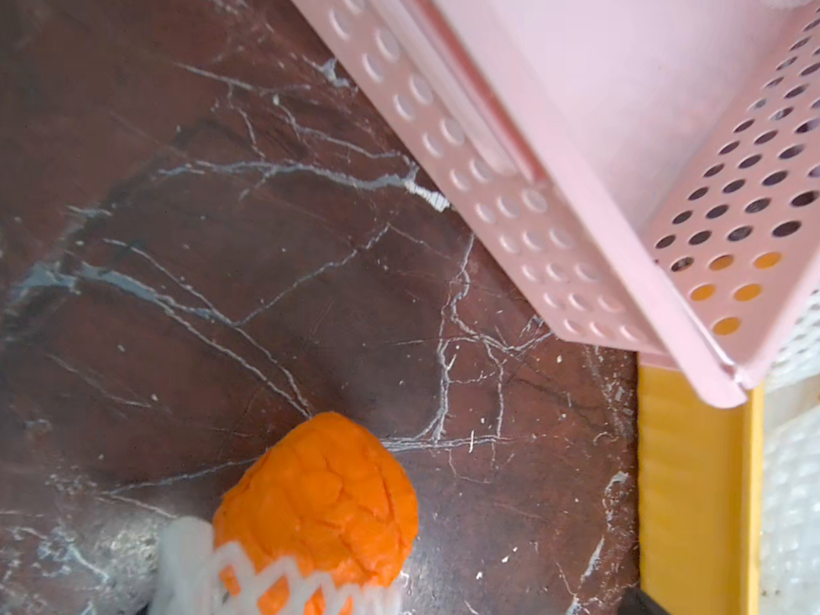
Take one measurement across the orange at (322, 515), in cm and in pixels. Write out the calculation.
Real size ≈ 4.1 cm
Endpoints: (296, 562), (370, 433)
Size in the image = √((370 - 296)² + (562 - 433)²) = 149 px
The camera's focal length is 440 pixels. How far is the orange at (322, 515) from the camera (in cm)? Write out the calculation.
Depth = focal length × real size / size in the image = 440 × 4.1 / 149 = 12.1 cm
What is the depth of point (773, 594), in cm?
20.0
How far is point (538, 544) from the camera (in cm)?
21.9
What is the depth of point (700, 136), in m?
0.228
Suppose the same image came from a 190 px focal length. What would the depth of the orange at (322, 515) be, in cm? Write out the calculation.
Depth = focal length × real size / size in the image = 190 × 4.1 / 149 = 5.2 cm
